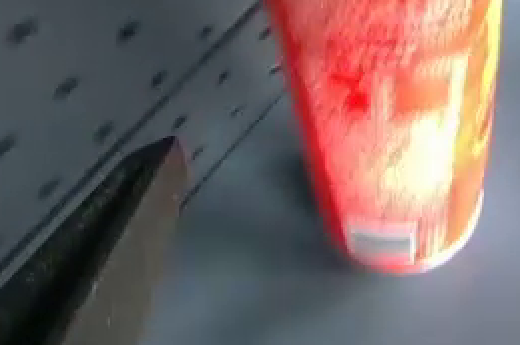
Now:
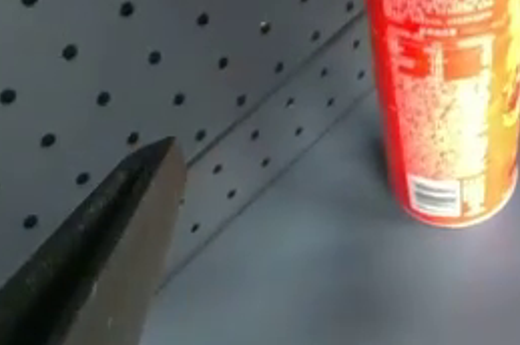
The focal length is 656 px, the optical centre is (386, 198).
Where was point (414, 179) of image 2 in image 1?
[355, 223]
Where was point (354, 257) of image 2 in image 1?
[282, 317]
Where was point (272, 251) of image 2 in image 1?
[174, 315]
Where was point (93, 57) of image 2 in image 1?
out of view
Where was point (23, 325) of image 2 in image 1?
on the gripper
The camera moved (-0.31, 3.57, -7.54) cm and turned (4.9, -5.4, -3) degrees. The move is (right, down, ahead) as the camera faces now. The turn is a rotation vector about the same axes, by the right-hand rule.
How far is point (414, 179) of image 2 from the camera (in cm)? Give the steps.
Same point in image 1: (355, 223)
Lens distortion: small
Corrected for the turn = (355, 223) rotated by (-4.9, 5.4, 3) degrees = (414, 279)
Shift in y = 279 - 179 = 100 px
Pixels from centre = 279 - 198 = 81 px
Depth = (focal length * move down - pixels from centre * move ahead) / shift = (656 * 3.57 - 81 * (-7.54)) / 100 = (2341.92 - (-610.74)) / 100 = 2952.66 / 100 = 29.5 cm
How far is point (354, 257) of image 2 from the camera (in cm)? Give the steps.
Same point in image 1: (282, 317)
Lens distortion: small
Corrected for the turn = (282, 317) rotated by (-4.9, 5.4, 3) degrees = (336, 370)
Shift in y = 370 - 257 = 113 px
Pixels from centre = 370 - 198 = 172 px
Depth = (focal length * move down - pixels from centre * move ahead) / shift = (656 * 3.57 - 172 * (-7.54)) / 113 = (2341.92 - (-1296.88)) / 113 = 3638.8 / 113 = 32.2 cm
